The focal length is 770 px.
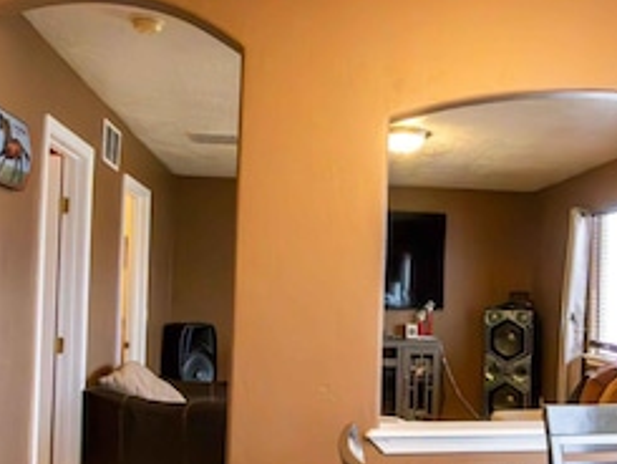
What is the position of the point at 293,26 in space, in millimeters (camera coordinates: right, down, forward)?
(-30, -625, 2395)

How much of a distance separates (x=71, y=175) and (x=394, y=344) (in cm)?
362

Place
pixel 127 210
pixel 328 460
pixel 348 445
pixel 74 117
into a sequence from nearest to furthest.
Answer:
pixel 348 445 < pixel 328 460 < pixel 74 117 < pixel 127 210

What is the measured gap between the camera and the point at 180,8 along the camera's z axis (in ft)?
7.83

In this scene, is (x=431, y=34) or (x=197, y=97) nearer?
(x=431, y=34)

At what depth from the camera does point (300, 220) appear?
2368mm

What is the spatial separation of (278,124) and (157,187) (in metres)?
4.09

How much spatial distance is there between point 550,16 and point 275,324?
1324 mm

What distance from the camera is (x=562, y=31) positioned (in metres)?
2.43

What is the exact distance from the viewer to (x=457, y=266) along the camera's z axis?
7.33 m

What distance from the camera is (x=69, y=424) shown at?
401 centimetres

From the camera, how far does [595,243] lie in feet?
18.8

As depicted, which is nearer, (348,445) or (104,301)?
(348,445)

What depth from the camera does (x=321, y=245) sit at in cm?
237

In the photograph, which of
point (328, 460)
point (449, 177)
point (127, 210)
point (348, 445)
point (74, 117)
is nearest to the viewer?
point (348, 445)

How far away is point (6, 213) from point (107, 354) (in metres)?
1.84

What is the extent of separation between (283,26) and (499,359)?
5086mm

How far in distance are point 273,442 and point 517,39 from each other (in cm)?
148

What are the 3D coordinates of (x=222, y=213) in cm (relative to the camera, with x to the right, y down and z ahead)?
(-74, -17, 731)

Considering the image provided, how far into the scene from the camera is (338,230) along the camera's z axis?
2.37m

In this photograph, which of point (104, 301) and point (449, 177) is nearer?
point (104, 301)

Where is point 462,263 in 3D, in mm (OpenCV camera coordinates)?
(1526, 307, 7339)

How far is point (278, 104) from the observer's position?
7.81 feet
